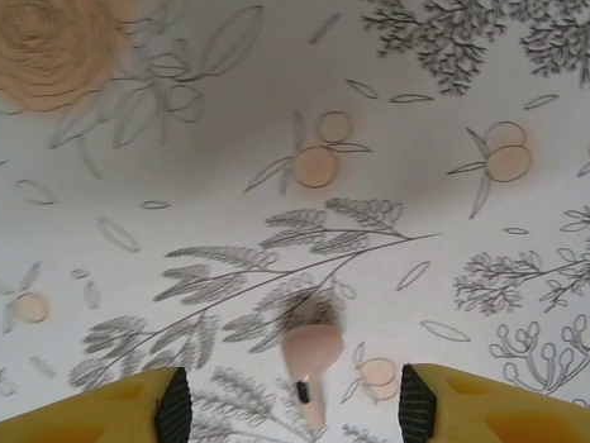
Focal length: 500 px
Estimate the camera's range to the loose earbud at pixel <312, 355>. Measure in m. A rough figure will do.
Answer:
Its depth is about 0.13 meters.
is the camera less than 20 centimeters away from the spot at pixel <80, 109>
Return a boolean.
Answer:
true
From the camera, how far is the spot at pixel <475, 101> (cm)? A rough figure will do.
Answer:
It's 12 centimeters away.
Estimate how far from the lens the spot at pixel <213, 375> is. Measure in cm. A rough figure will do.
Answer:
Estimated at 14 centimeters.
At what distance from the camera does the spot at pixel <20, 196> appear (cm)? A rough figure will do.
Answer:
That's 13 centimeters.
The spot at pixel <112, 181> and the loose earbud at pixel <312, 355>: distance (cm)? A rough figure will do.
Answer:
7 centimeters or so.
